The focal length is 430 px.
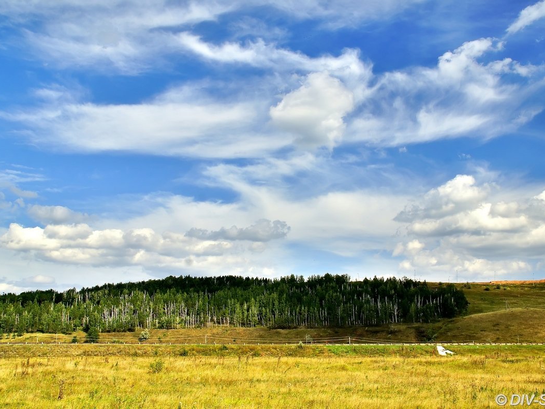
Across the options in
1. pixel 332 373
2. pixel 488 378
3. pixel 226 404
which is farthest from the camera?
pixel 332 373

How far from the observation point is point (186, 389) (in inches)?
931

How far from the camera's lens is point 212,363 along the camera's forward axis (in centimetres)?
3866

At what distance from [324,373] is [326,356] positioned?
25.0 metres

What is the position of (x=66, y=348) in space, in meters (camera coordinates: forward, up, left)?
(79.29, -26.44, 37.80)

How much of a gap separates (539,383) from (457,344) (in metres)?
52.6

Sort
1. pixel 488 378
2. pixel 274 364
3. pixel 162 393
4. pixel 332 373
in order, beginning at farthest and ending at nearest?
1. pixel 274 364
2. pixel 332 373
3. pixel 488 378
4. pixel 162 393

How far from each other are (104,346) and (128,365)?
4567 cm

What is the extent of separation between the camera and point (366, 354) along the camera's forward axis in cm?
6130

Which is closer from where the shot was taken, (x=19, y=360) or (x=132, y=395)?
(x=132, y=395)

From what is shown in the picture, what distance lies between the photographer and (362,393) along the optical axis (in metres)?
21.9

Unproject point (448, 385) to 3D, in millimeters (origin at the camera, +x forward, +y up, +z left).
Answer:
(24394, -10496, -10203)

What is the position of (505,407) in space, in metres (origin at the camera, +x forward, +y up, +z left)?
(17.92, -8.66, -9.94)

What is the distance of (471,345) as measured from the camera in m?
74.5

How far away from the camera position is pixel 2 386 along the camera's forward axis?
24129 mm

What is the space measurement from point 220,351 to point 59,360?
28049 mm

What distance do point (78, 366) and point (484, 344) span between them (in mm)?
69264

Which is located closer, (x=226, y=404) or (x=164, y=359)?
(x=226, y=404)

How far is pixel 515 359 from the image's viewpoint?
42933mm

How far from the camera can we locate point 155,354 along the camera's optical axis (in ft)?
217

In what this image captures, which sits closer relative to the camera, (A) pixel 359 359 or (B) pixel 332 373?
(B) pixel 332 373

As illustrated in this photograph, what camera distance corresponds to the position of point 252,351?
6764cm

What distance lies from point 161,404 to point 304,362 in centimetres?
2519
